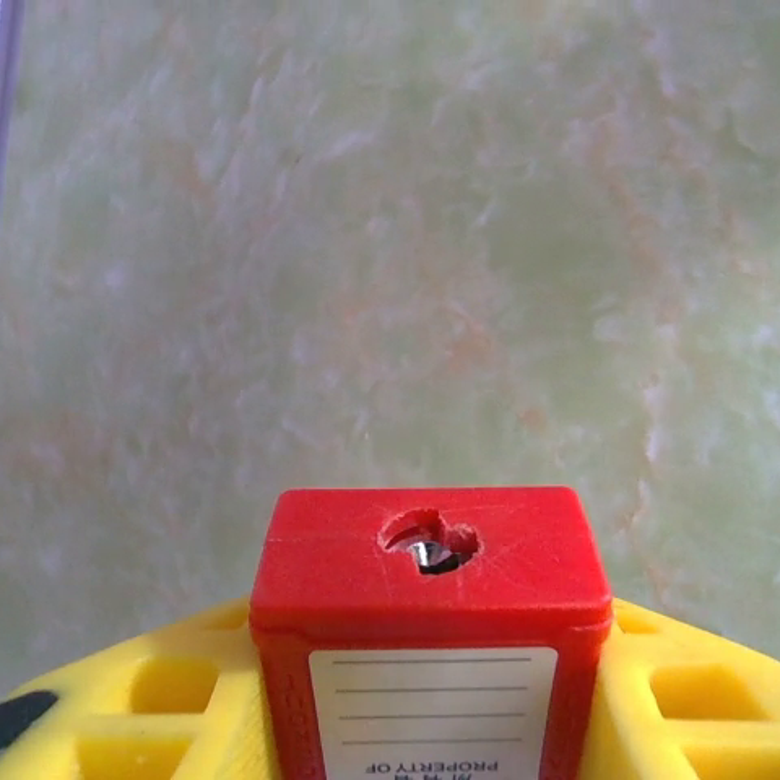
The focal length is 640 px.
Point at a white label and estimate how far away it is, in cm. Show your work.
Location: (402, 714)
Opposite edges: (317, 713), (546, 713)
Size in the image = 546 - 317 = 229 px
True size: about 2.6 cm
Distance from the camera = focal length * true size / size in the image = 640 * 2.6 / 229 = 7.3 cm
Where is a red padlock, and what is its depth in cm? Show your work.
Location: (431, 624)
Opposite edges: (254, 633), (606, 633)
Size in the image = 606 - 254 = 352 px
True size: about 3.7 cm
Distance from the camera = focal length * true size / size in the image = 640 * 3.7 / 352 = 6.7 cm
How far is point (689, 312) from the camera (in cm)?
29.4
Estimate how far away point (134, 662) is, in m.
0.07
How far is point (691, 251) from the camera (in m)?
0.30
